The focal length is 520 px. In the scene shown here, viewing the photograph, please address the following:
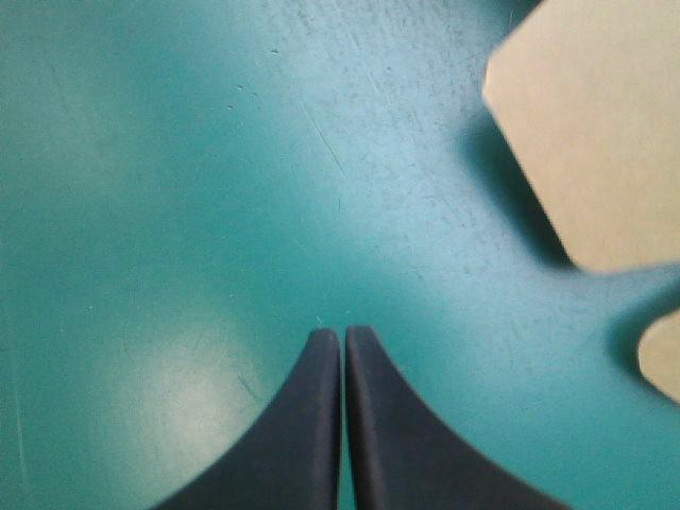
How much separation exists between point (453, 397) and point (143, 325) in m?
0.185

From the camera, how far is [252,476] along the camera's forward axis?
6.5 centimetres

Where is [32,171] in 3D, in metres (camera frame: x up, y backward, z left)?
(0.036, -0.336, 0.192)

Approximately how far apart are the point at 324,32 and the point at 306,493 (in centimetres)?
29.9

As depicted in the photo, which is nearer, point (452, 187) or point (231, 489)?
point (231, 489)

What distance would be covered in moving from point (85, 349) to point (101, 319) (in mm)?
20

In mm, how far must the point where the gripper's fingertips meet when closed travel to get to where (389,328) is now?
183

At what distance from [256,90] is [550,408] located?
24.7 centimetres

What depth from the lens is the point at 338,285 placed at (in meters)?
0.305

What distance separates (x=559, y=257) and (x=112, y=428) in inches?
10.89

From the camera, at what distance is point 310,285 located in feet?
1.007

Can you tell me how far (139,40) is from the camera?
0.334 metres

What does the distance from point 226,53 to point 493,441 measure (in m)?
0.274

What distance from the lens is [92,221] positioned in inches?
12.89

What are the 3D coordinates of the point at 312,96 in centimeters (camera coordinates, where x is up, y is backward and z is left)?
(8.0, -31.7, 1.4)

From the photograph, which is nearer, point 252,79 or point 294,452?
point 294,452

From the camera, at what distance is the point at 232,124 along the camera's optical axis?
1.056 feet

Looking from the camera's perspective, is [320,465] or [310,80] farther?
[310,80]

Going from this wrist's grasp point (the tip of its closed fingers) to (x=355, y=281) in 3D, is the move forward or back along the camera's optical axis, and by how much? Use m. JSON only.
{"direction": "forward", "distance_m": 0.184}

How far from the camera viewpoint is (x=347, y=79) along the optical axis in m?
0.315

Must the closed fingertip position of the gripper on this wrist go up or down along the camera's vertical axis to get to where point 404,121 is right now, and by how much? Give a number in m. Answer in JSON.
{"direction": "up", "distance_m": 0.094}

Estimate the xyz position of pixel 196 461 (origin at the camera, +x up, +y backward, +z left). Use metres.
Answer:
(-0.135, -0.307, 0.081)

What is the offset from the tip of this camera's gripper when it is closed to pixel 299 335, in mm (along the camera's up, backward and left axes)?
(-30, -185, 23)

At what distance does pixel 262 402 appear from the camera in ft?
1.000

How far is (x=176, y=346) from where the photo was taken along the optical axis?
0.314 metres
